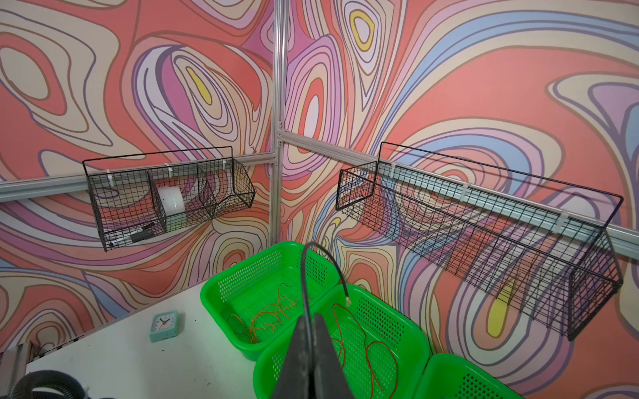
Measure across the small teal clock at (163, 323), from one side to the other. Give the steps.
Real size ~ 6.4 cm
Edges: (161, 313), (166, 338)
Apparent size = sqrt((166 - 161)**2 + (338 - 313)**2) = 25 px
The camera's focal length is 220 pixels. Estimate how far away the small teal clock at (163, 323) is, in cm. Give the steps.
Distance from the camera = focal length * real size / apparent size = 220 * 6.4 / 25 = 56.3 cm
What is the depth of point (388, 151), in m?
0.58
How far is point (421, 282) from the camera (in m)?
0.57
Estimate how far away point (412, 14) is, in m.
0.48
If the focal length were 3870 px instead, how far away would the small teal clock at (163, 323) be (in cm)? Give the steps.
Distance from the camera = focal length * real size / apparent size = 3870 * 6.4 / 25 = 990.7 cm
